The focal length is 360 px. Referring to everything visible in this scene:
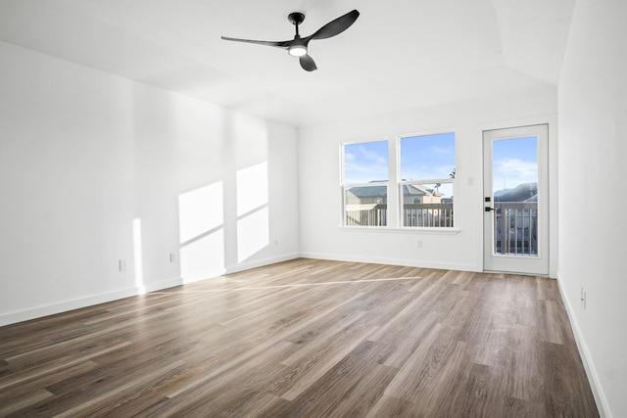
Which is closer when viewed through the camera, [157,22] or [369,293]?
[157,22]

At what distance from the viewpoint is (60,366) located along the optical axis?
2.31m

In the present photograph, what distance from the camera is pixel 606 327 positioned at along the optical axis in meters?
1.62

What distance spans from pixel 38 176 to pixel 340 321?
10.3ft

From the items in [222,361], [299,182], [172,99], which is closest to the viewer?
[222,361]

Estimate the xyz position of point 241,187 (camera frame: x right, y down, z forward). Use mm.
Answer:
(-1147, -343, 5676)

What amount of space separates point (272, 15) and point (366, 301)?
2848mm

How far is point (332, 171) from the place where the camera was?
21.3ft

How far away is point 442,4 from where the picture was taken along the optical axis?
9.48 feet

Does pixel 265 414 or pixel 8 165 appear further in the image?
pixel 8 165

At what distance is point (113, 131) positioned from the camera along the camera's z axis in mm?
3969

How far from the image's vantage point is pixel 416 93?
16.6 feet

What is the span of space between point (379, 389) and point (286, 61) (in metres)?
3.48

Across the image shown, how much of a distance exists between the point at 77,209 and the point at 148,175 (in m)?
0.89

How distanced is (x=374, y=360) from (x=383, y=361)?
6 cm

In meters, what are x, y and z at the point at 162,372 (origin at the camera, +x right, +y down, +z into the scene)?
(-0.93, 1.00, 2.18)

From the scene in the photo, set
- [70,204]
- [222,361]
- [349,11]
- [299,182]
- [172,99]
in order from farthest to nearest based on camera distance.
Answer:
1. [299,182]
2. [172,99]
3. [70,204]
4. [349,11]
5. [222,361]

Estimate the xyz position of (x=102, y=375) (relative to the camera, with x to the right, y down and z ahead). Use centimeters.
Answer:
(-129, 101, 217)

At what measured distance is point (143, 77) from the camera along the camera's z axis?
4.12 m

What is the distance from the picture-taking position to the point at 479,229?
5.07 meters

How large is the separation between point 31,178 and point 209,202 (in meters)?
2.12

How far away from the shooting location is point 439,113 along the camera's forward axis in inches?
213
